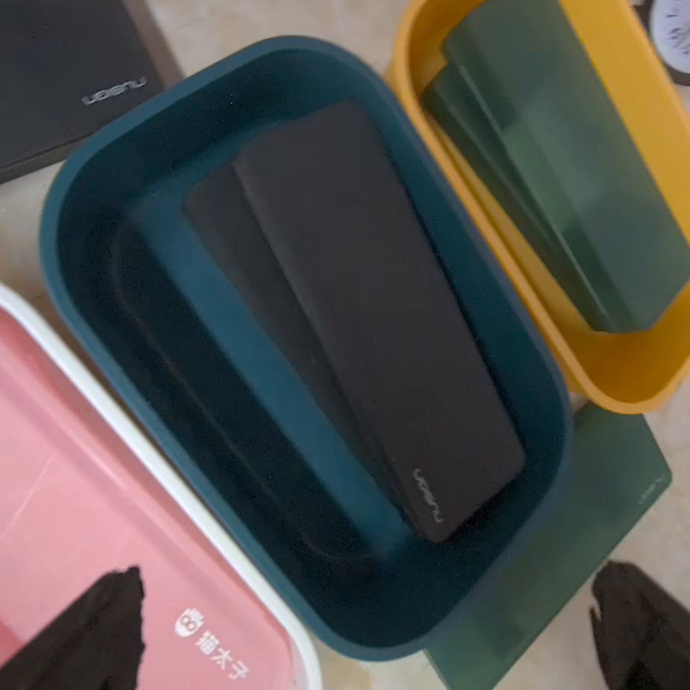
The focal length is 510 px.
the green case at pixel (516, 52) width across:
7.3cm
